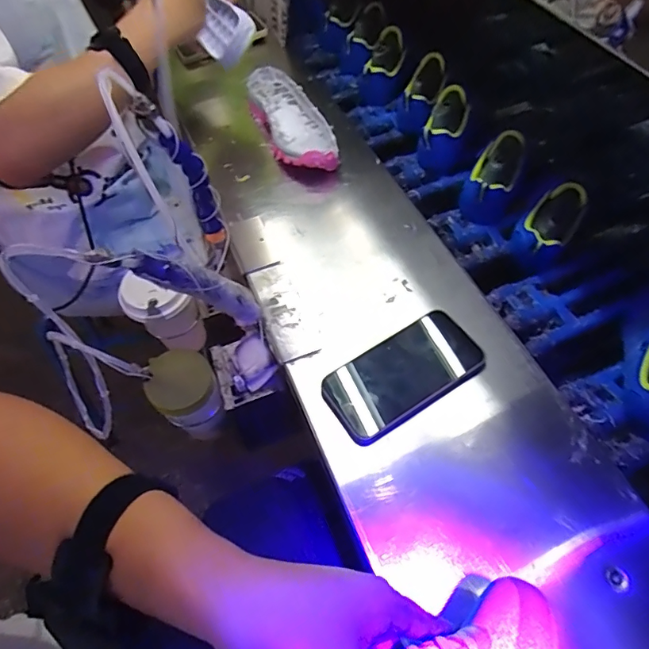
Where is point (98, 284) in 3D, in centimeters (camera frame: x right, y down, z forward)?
(-35.9, -6.4, 73.9)

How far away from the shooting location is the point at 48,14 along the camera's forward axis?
57.8 centimetres

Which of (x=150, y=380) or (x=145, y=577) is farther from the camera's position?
(x=150, y=380)

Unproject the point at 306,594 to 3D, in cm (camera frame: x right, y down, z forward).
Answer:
(-0.9, 13.7, 23.6)

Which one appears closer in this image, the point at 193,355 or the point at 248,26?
the point at 193,355

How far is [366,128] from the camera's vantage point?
31.31 inches

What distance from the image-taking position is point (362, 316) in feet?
1.713

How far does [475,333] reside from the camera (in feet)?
1.630

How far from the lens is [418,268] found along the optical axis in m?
0.566

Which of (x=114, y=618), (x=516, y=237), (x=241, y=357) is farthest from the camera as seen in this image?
(x=516, y=237)

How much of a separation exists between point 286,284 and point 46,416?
0.298m

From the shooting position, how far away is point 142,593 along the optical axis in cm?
24.4

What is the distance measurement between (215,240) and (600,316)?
48.6 cm

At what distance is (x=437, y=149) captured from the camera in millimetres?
685

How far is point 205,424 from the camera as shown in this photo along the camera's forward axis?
574 mm

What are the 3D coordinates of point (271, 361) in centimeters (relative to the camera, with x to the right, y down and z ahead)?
(-6.0, 4.2, 52.8)

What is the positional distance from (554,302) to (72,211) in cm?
67.9

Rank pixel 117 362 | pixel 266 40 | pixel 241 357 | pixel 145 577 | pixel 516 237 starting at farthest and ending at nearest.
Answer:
pixel 266 40 → pixel 516 237 → pixel 241 357 → pixel 117 362 → pixel 145 577

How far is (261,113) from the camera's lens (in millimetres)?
731

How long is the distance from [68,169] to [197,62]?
1.148 ft

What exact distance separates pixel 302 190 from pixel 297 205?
0.102 feet

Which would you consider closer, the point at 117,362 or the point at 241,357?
the point at 117,362

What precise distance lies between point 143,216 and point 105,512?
60.3 cm
